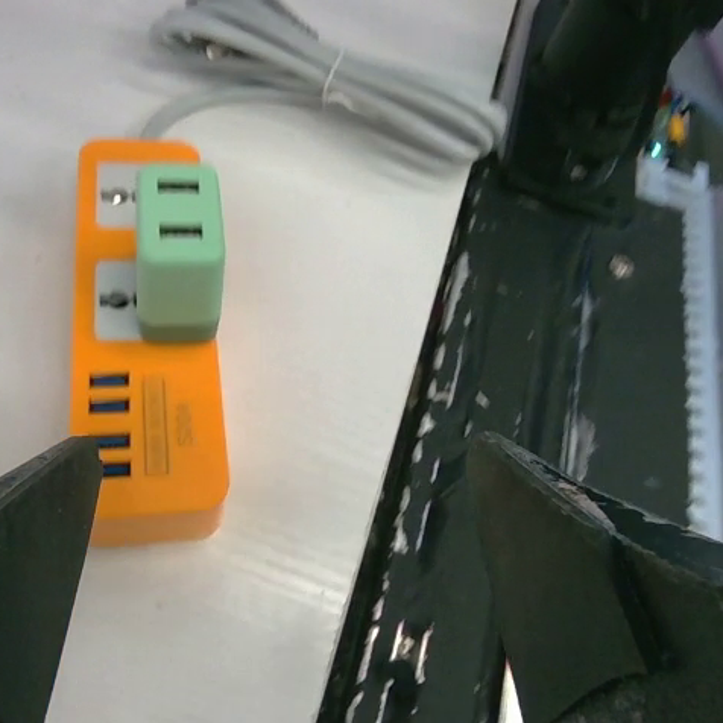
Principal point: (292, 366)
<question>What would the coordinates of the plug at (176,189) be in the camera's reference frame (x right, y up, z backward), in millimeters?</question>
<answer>(-36, 55, -203)</answer>
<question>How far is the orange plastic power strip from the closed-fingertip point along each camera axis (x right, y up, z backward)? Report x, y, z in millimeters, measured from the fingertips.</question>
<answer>(-46, 12, -65)</answer>
